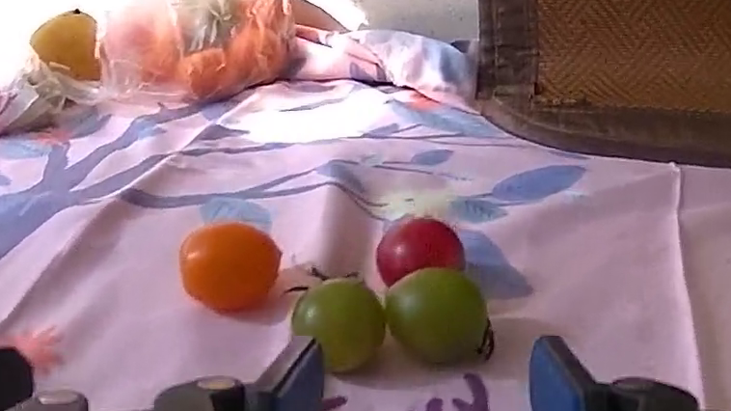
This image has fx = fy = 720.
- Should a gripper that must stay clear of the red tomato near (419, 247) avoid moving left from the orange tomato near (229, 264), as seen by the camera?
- no
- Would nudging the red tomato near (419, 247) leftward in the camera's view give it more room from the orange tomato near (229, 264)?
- no
